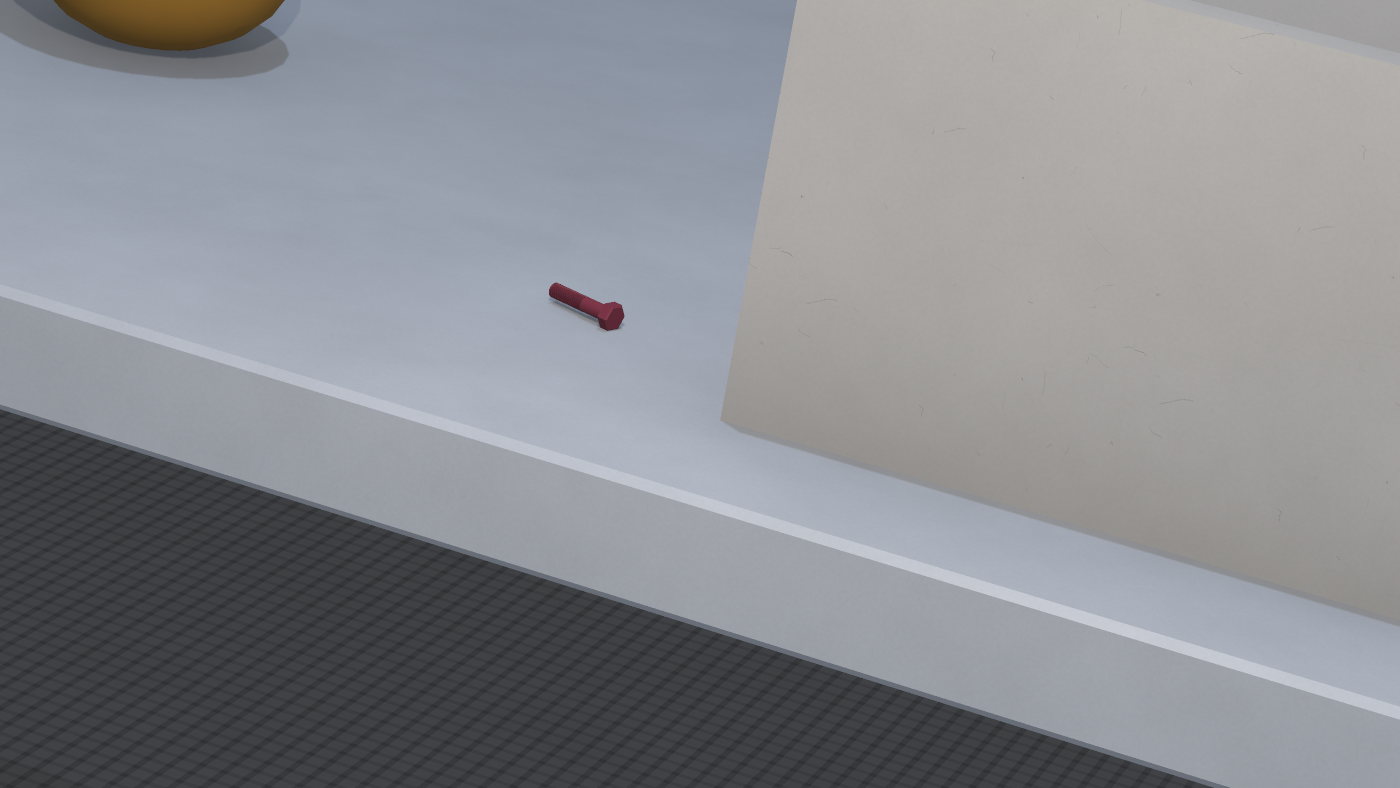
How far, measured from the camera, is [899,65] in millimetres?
913

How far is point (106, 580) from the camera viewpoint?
2507mm

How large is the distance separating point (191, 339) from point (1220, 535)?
0.237 meters

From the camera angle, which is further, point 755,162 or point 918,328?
point 755,162

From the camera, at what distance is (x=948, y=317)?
3.032ft

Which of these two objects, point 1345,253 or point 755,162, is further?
point 755,162

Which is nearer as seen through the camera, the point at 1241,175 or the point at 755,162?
the point at 1241,175

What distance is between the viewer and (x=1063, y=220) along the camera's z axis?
90.9 cm

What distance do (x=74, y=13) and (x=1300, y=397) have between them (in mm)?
403

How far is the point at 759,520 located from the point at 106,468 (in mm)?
1822

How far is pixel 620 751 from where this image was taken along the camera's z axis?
2.400 m

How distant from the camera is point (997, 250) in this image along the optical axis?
0.916 m

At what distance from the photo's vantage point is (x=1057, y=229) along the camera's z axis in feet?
2.984

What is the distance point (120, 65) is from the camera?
3.737 ft

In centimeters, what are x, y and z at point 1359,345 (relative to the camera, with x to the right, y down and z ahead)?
(14.2, -1.0, 89.2)

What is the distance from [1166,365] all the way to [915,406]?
0.196 ft

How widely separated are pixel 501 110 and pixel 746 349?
0.238 meters

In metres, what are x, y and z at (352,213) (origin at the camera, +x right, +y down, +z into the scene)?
(-0.088, -0.046, 1.050)

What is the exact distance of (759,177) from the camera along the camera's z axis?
114.3 cm

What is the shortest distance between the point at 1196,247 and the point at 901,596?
10.0cm

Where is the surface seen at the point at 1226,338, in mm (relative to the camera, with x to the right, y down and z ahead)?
(115, -12, 902)
